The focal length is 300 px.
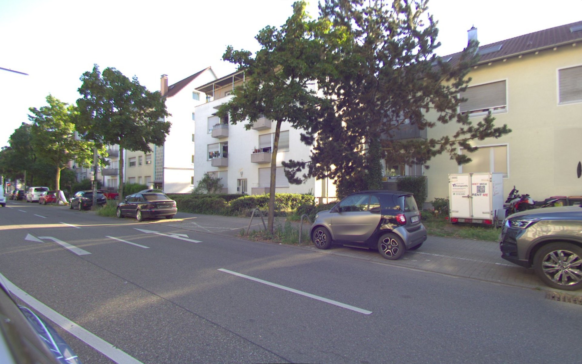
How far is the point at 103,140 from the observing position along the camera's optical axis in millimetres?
18974

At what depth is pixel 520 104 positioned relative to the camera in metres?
14.4

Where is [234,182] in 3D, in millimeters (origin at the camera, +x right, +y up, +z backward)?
(-4927, -164, -28567)

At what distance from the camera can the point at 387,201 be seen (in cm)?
708

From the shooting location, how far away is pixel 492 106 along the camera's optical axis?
15.3 m

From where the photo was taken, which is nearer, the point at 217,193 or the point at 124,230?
the point at 124,230

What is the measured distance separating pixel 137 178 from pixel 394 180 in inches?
1405

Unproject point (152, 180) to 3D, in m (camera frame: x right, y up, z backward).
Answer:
(-17.10, 0.00, -38.51)

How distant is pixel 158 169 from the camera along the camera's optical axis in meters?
37.7

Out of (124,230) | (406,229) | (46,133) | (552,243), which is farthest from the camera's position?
(46,133)

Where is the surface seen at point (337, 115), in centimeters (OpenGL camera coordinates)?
(208, 257, -1223)

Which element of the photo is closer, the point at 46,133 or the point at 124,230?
the point at 124,230

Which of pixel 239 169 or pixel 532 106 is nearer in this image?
pixel 532 106

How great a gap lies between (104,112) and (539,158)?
2440 centimetres

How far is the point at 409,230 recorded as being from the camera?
6.88 m

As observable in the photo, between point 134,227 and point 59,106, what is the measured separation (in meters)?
23.3

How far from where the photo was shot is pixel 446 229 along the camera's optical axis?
1067 cm

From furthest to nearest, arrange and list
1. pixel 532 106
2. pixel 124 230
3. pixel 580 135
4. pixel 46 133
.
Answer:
pixel 46 133 > pixel 532 106 > pixel 580 135 > pixel 124 230

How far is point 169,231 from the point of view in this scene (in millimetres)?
11605

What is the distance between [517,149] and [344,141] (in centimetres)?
880

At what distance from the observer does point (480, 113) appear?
51.2 feet

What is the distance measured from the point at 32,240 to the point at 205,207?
403 inches

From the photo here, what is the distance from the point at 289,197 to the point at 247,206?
3.69m
